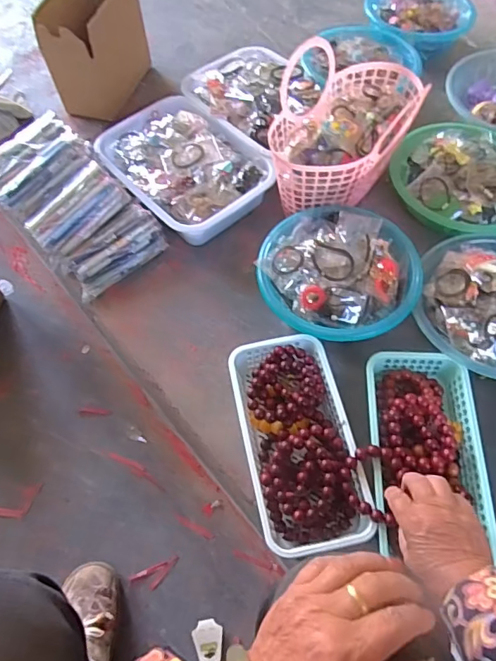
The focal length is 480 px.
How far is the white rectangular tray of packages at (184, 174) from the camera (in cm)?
82.2
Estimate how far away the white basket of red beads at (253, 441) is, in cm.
60.9
